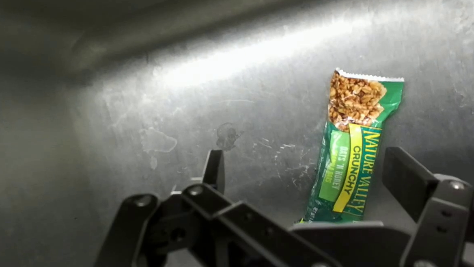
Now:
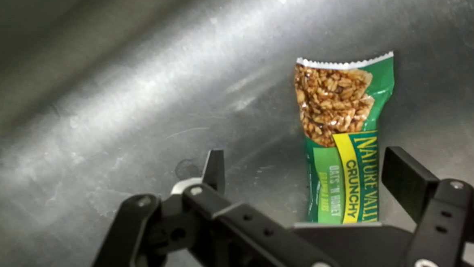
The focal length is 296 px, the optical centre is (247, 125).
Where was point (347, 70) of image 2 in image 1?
[370, 81]
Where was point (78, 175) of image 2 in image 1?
[140, 112]
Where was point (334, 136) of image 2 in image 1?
[350, 124]
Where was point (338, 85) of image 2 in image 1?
[361, 90]
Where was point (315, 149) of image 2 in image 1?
[333, 131]
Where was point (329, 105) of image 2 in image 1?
[351, 104]
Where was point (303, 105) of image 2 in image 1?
[333, 99]
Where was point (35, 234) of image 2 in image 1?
[91, 147]
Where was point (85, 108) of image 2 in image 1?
[169, 62]
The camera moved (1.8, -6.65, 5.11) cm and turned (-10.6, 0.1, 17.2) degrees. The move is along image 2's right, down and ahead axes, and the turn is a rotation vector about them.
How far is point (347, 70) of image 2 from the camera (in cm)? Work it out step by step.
Match in image 1: (370, 81)
Lens distortion: small
Without the rotation = (370, 81) rotated by (10.6, -0.1, -17.2) degrees = (348, -14)
Disparity in y = -14 - 70 = -84 px
Pixels from centre = -14 - 125 = -139 px
Depth = (focal length * move down - pixels from centre * move ahead) / disparity = (296 * (-6.65) - (-139) * 5.11) / (-84) = (-1968.4 - (-710.29)) / (-84) = -1258.11 / (-84) = 15.0 cm
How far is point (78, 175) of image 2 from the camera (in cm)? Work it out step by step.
Match in image 1: (140, 112)
Lens distortion: small
Without the rotation = (140, 112) rotated by (10.6, -0.1, -17.2) degrees = (130, 90)
Disparity in y = 90 - 175 = -85 px
Pixels from centre = 90 - 125 = -35 px
Depth = (focal length * move down - pixels from centre * move ahead) / disparity = (296 * (-6.65) - (-35) * 5.11) / (-85) = (-1968.4 - (-178.85)) / (-85) = -1789.55 / (-85) = 21.1 cm
